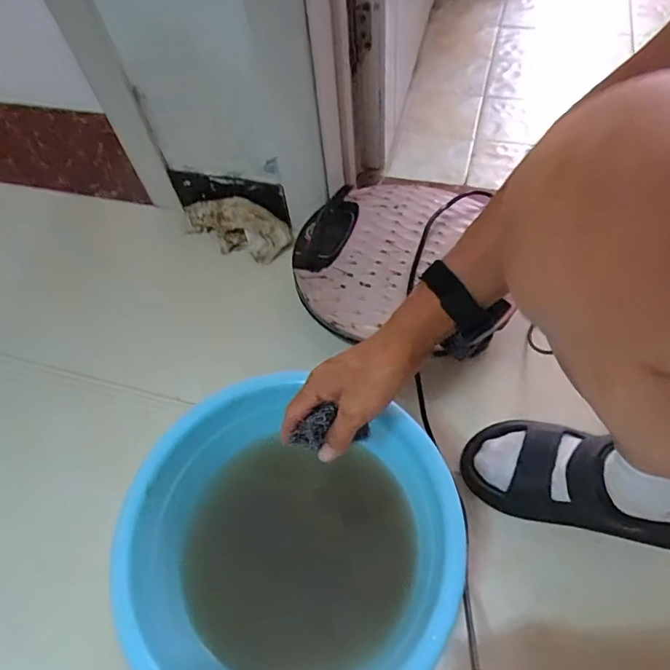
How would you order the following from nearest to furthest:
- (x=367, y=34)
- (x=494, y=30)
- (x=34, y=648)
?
(x=34, y=648) < (x=367, y=34) < (x=494, y=30)

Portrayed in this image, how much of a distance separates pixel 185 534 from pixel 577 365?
1.484 feet

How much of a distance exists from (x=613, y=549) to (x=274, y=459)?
1.304 ft

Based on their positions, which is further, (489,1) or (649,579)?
(489,1)

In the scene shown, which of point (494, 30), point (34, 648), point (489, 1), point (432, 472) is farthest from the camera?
point (489, 1)

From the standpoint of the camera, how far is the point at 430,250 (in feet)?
2.08

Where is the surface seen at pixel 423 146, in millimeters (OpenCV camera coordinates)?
(160, -341, 881)

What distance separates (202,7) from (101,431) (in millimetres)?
525

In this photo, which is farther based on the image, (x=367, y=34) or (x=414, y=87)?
(x=414, y=87)

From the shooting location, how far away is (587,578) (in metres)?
0.54

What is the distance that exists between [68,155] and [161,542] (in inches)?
32.19

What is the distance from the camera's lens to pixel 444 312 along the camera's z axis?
374mm

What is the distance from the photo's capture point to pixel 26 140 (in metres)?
0.94

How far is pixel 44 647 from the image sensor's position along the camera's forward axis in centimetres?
55.2

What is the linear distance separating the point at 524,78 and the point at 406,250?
68.4 centimetres

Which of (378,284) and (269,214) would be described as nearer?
(378,284)

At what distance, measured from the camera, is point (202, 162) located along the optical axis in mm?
760

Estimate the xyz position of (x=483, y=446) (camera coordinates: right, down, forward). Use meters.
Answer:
(0.180, 0.135, 0.591)

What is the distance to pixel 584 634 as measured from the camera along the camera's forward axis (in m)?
0.52

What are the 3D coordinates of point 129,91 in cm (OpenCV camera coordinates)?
(-28.4, -33.8, 67.7)

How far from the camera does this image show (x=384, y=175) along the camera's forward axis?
85.7 cm

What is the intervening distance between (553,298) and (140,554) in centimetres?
46.7

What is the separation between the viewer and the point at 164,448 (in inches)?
20.04
